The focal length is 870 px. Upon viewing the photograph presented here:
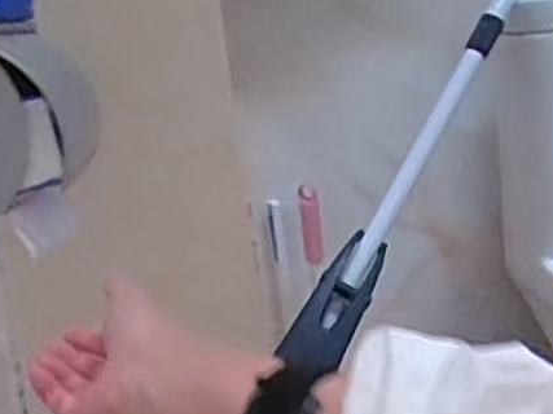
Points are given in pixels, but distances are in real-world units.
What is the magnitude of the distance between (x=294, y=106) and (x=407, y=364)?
3.264 feet

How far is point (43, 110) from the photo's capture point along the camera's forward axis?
550 mm

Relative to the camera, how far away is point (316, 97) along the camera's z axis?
1317 mm

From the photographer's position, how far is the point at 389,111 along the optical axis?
131.5 cm

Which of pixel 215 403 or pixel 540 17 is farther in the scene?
pixel 540 17

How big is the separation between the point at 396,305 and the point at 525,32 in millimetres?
484

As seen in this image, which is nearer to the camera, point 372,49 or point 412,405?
point 412,405

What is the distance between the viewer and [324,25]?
1249mm

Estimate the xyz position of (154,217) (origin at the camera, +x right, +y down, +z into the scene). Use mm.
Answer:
(-134, 12, 963)

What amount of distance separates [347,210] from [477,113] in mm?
261

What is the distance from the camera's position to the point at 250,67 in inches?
51.85

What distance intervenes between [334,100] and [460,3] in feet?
0.815

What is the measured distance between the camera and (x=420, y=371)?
0.359m

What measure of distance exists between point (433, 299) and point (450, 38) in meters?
0.383

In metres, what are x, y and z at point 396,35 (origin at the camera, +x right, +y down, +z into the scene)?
(0.171, -0.242, 1.218)

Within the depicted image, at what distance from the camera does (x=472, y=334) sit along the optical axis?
1.326m

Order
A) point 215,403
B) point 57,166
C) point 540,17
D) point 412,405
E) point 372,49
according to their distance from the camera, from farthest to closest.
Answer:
point 372,49 > point 540,17 > point 57,166 > point 215,403 > point 412,405

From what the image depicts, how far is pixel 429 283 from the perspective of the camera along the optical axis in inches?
50.56

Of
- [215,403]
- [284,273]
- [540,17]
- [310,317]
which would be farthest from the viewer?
[284,273]

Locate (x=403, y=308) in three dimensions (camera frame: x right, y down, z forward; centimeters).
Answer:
(18.9, 15.0, 130.9)

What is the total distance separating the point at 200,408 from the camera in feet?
1.356

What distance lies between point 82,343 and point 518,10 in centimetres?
64.9

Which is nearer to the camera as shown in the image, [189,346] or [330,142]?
[189,346]
